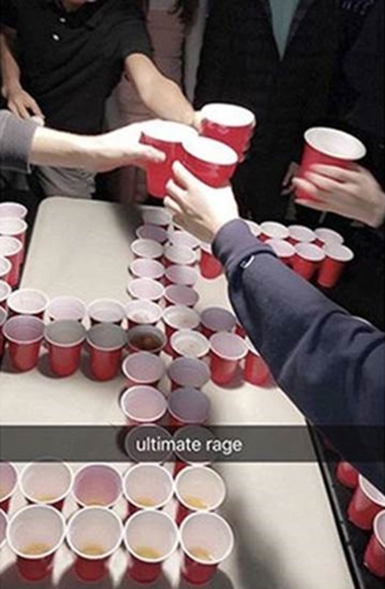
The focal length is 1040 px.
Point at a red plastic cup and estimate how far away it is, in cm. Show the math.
Pixel: (168, 146)
Edge pixels: (155, 196), (170, 122)
Size in the image = √((170 − 155)² + (196 − 122)²) = 76 px
Actual size ≈ 13.1 cm
Depth = focal length × actual size ÷ size in the image = 1040 × 13.1 ÷ 76 = 179.3 cm
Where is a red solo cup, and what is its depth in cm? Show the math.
Pixel: (36, 539)
Edge pixels: (31, 580), (40, 505)
Size in the image = √((40 − 31)² + (580 − 505)²) = 76 px
Actual size ≈ 10.6 cm
Depth = focal length × actual size ÷ size in the image = 1040 × 10.6 ÷ 76 = 145.1 cm
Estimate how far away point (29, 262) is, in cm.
197.8
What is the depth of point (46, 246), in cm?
203.9
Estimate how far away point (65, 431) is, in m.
1.634
